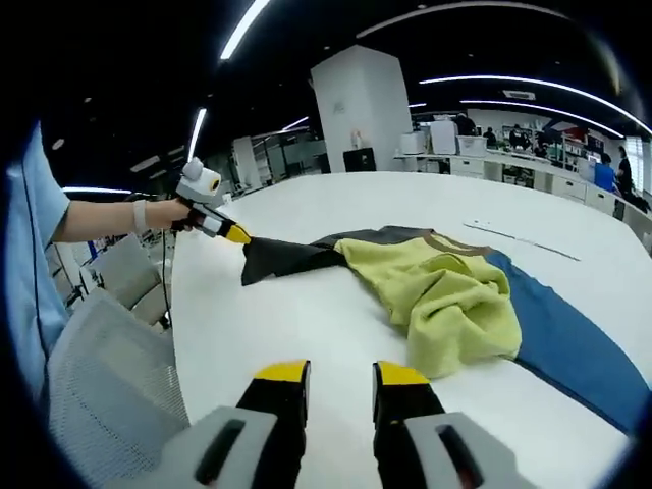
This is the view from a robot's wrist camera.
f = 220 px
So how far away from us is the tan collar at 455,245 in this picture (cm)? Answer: approx. 33.7 centimetres
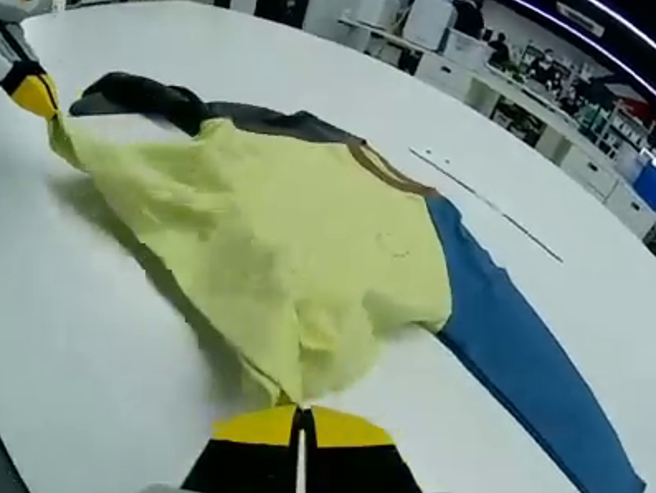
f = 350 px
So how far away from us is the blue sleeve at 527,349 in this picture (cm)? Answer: approx. 27.8 centimetres
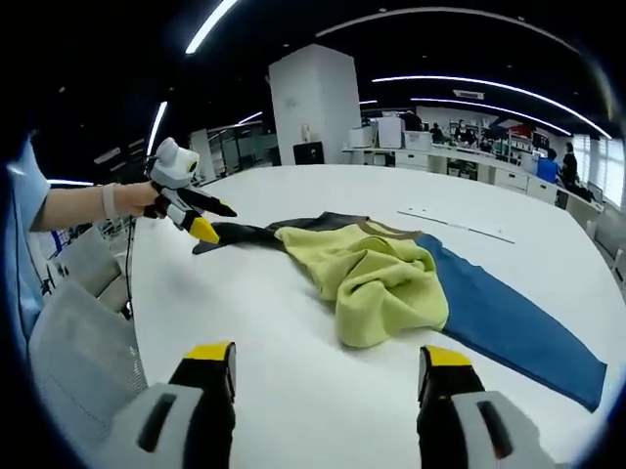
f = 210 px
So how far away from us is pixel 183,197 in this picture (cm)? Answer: approx. 30.7 centimetres
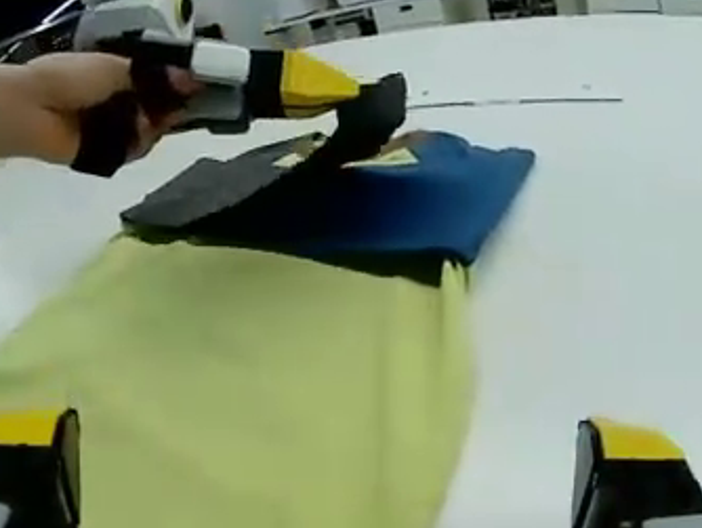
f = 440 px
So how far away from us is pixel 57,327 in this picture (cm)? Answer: approx. 28.5 centimetres
